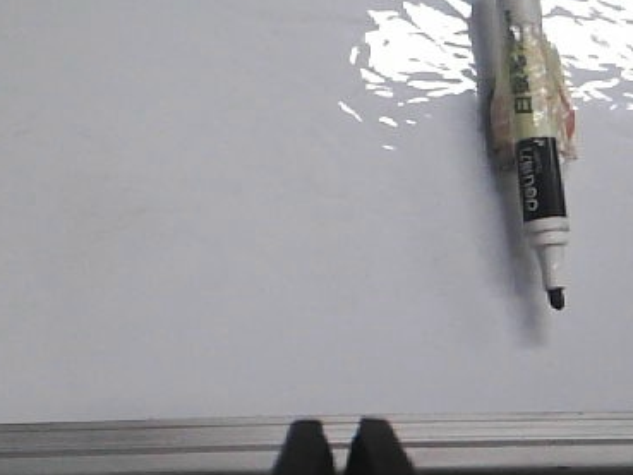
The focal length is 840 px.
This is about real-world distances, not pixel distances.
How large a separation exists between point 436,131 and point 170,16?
0.109 metres

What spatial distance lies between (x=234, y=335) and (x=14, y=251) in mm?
82

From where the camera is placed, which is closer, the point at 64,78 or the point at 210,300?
the point at 210,300

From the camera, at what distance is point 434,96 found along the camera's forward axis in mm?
312

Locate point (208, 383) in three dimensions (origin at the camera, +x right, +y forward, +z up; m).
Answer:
(-0.036, 0.284, -0.049)

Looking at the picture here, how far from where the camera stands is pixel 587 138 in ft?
1.009

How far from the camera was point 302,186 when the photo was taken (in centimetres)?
30.2

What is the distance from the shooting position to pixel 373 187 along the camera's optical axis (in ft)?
0.992

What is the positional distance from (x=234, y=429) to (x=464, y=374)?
0.079 meters

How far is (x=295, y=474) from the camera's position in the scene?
0.095 meters

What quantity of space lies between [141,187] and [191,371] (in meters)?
0.068

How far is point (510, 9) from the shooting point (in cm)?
29.3

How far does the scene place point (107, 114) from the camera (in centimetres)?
31.0

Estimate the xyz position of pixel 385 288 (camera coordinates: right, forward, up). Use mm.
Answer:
(24, 292, -18)

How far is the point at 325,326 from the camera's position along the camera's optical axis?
0.288 metres

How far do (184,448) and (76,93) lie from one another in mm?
134

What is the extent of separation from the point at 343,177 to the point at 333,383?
7.3cm

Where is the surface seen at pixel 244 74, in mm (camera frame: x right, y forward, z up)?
(-27, 315, 60)

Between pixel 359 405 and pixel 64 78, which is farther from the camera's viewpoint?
pixel 64 78

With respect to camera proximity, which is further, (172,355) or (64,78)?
(64,78)

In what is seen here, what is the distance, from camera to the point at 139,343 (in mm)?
287
